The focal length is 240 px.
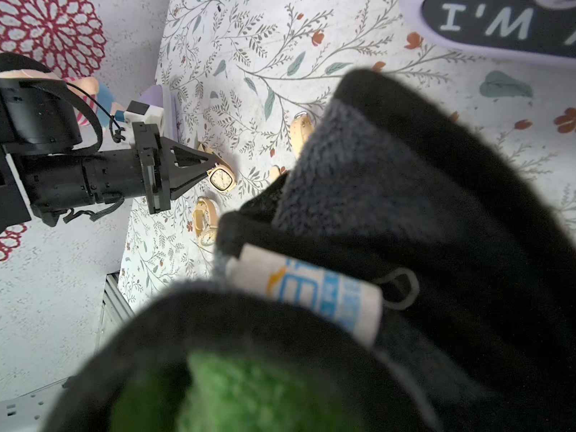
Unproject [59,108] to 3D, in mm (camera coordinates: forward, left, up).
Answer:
(212, 218, 95)

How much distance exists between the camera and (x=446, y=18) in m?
0.171

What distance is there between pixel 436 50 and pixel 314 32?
13.4cm

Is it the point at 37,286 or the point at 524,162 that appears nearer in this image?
the point at 524,162

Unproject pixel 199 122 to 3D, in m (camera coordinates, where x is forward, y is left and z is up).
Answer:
(0.403, 0.153, 0.150)

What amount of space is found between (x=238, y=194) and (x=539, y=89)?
305mm

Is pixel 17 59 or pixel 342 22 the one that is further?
pixel 17 59

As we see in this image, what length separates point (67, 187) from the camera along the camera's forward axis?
0.230m

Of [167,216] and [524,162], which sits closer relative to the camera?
[524,162]

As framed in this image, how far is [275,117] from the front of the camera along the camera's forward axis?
31.2 centimetres

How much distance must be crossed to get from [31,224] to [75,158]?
0.394 metres

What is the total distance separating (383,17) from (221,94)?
0.782 ft

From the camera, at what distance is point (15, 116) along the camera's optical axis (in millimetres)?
195

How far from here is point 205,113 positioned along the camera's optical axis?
0.395 metres

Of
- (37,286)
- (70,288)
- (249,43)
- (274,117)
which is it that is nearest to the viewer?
(274,117)

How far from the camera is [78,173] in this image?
0.233 meters

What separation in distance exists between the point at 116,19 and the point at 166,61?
5.49 inches

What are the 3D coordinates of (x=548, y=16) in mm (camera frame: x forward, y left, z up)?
(138, -138, 99)

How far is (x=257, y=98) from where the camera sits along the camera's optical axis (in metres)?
0.330

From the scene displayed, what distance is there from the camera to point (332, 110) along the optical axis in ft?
0.217

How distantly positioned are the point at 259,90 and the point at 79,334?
0.749 m

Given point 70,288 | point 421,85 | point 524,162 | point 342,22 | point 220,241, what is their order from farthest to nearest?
point 70,288 → point 342,22 → point 421,85 → point 524,162 → point 220,241

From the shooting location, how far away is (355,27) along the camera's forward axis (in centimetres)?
25.7
